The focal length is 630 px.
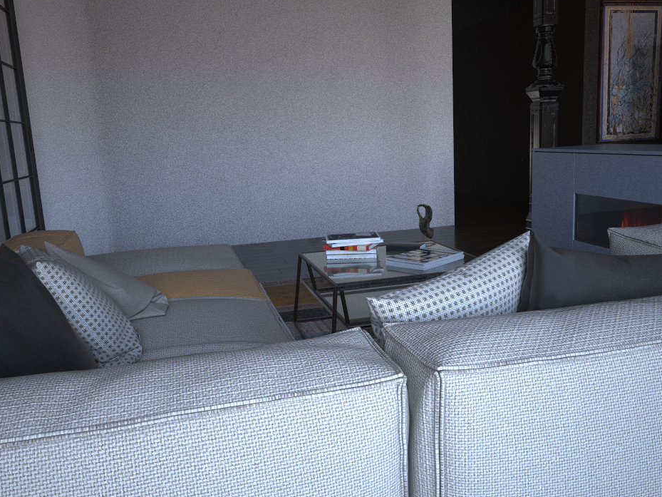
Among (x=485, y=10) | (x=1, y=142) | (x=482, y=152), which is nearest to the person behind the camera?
(x=1, y=142)

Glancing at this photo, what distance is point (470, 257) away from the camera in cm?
299

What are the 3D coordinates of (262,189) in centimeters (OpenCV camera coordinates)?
(-66, -57, 608)

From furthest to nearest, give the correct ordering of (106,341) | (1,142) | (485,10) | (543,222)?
1. (485,10)
2. (543,222)
3. (1,142)
4. (106,341)

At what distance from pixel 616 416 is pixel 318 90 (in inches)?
210

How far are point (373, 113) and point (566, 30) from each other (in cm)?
250

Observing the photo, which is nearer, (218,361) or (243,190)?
(218,361)

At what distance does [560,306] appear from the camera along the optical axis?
1.37 meters

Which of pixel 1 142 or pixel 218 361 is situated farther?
pixel 1 142

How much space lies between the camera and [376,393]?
3.20ft

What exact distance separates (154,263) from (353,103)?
339cm

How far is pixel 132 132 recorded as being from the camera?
5.71 m

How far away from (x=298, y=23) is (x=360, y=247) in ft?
11.7

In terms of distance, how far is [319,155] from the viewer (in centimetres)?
616

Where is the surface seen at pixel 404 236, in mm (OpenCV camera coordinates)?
(708, -116, 6087)

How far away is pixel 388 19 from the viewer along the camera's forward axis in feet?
20.0

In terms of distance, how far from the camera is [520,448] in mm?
1022

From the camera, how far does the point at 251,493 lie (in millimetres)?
919

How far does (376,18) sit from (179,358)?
5587 mm

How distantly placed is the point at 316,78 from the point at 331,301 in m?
3.46

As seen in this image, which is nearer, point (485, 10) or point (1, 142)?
point (1, 142)

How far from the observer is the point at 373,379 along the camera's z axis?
38.5 inches

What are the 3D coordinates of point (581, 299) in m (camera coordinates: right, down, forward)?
(0.55, 0.11, 1.37)
